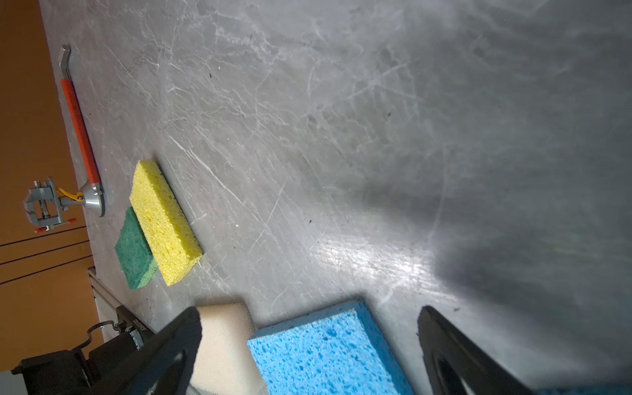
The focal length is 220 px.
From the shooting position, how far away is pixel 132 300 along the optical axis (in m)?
0.406

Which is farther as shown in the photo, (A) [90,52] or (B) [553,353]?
(A) [90,52]

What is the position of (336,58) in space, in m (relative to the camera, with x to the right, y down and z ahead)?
(0.015, -0.071, 0.126)

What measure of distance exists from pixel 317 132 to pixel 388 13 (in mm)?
66

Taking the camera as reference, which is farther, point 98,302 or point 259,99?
point 98,302

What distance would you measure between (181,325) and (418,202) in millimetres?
117

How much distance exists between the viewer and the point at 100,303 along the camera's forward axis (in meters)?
0.558

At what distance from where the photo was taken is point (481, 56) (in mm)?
92

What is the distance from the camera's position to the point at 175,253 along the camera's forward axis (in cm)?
23.9

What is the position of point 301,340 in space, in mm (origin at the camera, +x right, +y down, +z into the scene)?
(-5, 97, 156)

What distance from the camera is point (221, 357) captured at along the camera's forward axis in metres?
0.200

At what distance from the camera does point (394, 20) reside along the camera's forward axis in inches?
4.22

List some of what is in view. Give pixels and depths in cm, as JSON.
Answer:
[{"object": "blue sponge", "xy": [328, 351], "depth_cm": 14.5}]

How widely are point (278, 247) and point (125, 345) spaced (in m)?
0.419

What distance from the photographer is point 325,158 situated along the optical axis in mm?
140

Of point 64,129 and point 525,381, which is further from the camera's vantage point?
point 64,129

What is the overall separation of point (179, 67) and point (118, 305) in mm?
505

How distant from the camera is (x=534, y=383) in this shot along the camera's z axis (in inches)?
3.91
